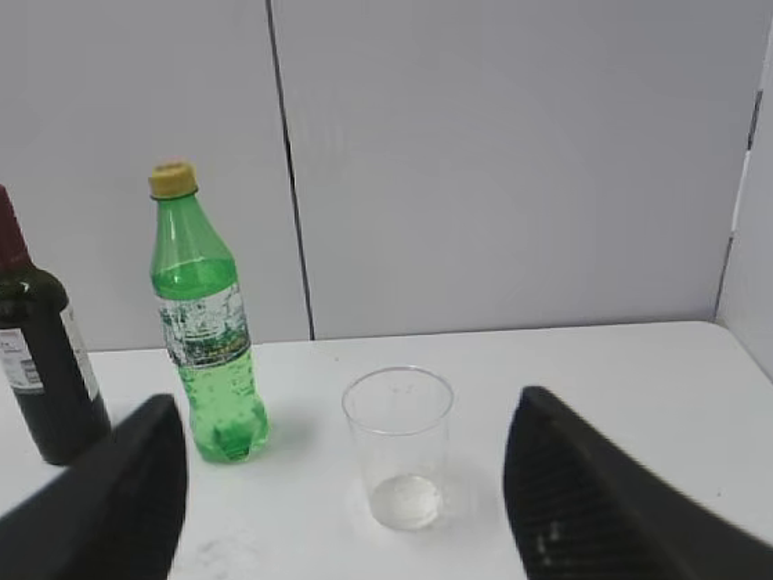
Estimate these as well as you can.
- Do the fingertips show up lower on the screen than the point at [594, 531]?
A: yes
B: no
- B
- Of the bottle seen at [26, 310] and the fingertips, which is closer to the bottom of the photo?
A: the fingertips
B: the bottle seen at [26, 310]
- A
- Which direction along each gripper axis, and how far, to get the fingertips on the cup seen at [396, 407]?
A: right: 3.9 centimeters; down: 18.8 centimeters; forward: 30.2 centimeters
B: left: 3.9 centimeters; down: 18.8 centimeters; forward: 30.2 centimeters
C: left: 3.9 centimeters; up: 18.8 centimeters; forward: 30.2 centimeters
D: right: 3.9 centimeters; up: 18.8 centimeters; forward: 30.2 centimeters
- A
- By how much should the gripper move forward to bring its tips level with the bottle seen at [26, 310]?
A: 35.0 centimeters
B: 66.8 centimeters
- A
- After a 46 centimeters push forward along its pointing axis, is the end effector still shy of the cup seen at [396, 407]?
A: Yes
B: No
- B
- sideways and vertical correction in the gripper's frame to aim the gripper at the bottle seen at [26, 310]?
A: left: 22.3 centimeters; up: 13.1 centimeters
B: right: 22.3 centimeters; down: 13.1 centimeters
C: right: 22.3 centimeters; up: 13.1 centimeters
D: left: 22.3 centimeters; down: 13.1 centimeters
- D
